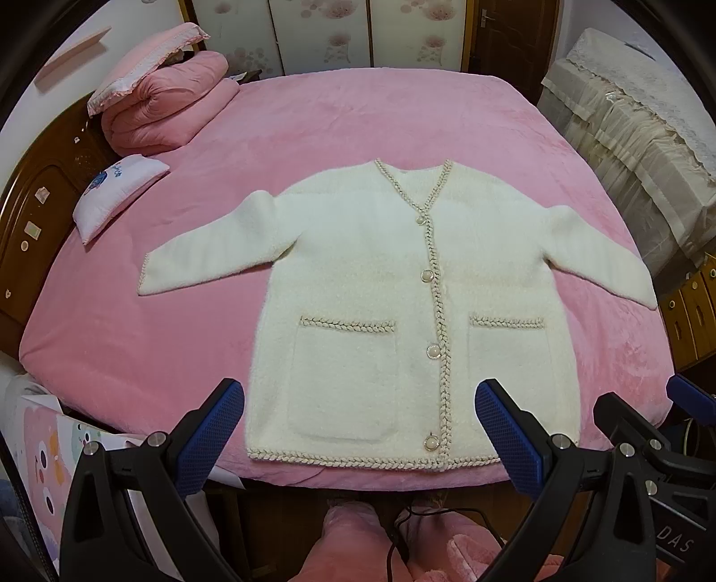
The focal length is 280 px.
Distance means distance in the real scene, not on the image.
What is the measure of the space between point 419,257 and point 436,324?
0.13 m

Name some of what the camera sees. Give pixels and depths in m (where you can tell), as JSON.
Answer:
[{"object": "small white pillow", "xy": [116, 197]}, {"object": "cream cardigan", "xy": [403, 304], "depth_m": 0.414}, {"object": "pink bed cover", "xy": [313, 125], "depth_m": 0.744}]

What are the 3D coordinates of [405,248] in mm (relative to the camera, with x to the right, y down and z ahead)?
(86, -93, 463)

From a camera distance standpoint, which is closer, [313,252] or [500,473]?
[500,473]

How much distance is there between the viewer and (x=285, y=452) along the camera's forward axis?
1.090 feet

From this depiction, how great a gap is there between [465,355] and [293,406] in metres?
0.26

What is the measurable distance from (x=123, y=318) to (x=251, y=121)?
0.83 m

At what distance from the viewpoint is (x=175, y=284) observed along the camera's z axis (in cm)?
48.2

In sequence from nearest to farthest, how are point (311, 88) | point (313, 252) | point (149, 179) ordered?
point (313, 252) < point (149, 179) < point (311, 88)

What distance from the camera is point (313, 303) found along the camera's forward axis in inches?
16.92

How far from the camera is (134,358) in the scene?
413mm

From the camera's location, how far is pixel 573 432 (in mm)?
283

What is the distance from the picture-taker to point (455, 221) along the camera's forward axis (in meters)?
0.49

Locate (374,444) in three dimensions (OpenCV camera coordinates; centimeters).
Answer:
(2.5, 18.8, 32.8)

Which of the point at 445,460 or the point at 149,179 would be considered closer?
the point at 445,460

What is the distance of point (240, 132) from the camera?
31.21 inches

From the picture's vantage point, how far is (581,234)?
1.462 ft

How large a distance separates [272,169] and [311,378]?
21.64 inches
